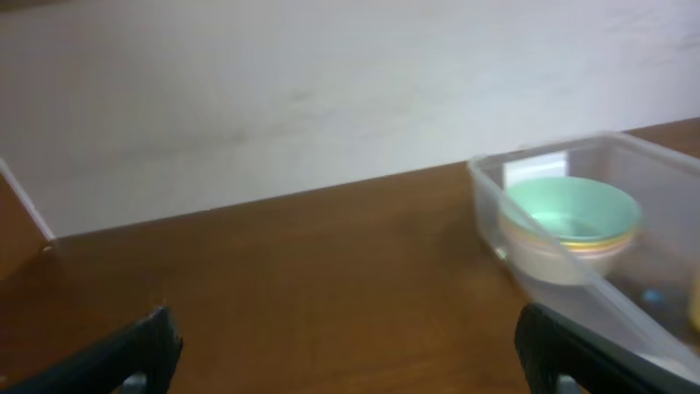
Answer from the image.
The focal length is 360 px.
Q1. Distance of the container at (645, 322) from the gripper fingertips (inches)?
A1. 8.1 in

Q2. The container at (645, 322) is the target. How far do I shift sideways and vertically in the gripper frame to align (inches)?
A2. right 6.7 in, down 3.2 in

